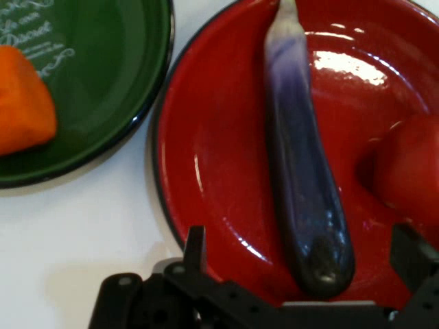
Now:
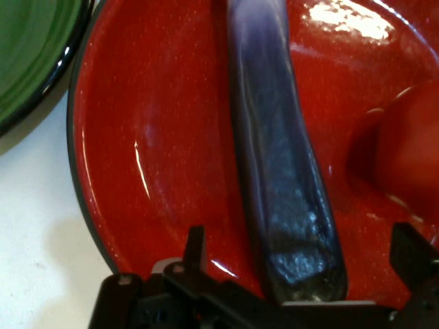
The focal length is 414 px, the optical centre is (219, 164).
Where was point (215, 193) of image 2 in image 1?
[253, 199]
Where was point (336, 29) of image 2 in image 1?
[344, 78]
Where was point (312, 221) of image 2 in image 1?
[329, 218]
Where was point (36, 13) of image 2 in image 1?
[124, 64]
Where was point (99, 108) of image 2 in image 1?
[173, 134]
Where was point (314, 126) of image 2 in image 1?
[328, 150]
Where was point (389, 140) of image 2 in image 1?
[385, 160]
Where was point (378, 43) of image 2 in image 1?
[376, 89]
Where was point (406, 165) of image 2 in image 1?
[397, 178]
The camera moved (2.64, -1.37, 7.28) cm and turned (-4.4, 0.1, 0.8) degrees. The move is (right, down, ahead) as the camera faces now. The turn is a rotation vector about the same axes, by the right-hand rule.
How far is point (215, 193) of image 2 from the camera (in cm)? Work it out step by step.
Same point in image 1: (253, 199)
Lens distortion: small
With the camera's turn undone = (253, 199) rotated by (4.4, -0.1, -0.8) degrees = (252, 167)
Parallax in x = 252 - 215 = 37 px
Pixels from centre = 252 - 219 = 33 px
Depth = (focal length × move right - pixels from centre × move ahead) / parallax = (414 × 2.64 - 33 × 7.28) / 37 = (1092.96 - 240.24) / 37 = 852.72 / 37 = 23.0 cm
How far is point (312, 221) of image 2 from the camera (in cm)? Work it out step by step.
Same point in image 1: (329, 218)
Lens distortion: small
With the camera's turn undone = (329, 218) rotated by (4.4, -0.1, -0.8) degrees = (328, 184)
Parallax in y = 184 - 221 = -37 px
Pixels from centre = 184 - 164 = 20 px
Depth = (focal length × move down - pixels from centre × move ahead) / parallax = (414 × (-1.37) - 20 × 7.28) / (-37) = (-567.18 - 145.6) / (-37) = -712.78 / (-37) = 19.3 cm
